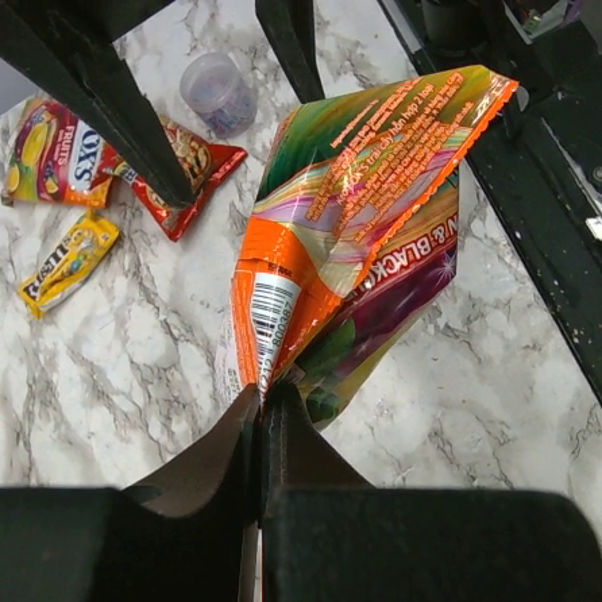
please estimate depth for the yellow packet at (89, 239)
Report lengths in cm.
54.1 cm from the camera.
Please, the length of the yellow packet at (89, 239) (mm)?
122 mm end to end.
